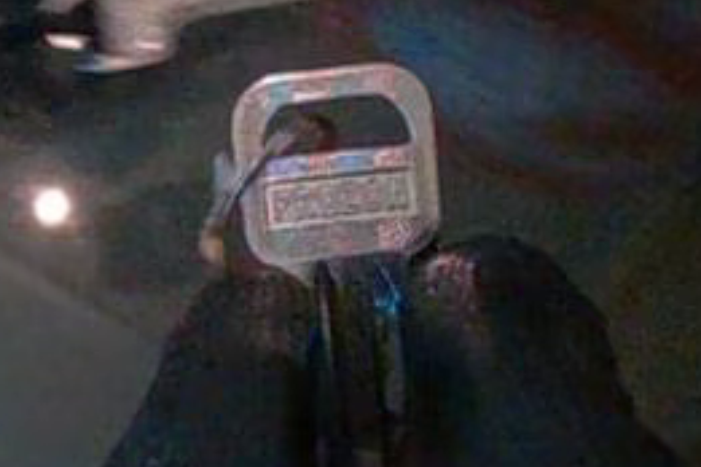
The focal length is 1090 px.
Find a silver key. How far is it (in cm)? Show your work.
Position in the image: (334, 205)
Opposite edges: (325, 71), (347, 255)
Size in pixels = √((347 − 325)² + (255 − 71)²) = 185 px
Real size ≈ 1.7 cm
Depth = focal length × real size ÷ size in pixels = 1090 × 1.7 ÷ 185 = 10.0 cm
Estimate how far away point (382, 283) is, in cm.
9.8
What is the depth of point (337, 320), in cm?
9.7
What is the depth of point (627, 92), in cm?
17.8
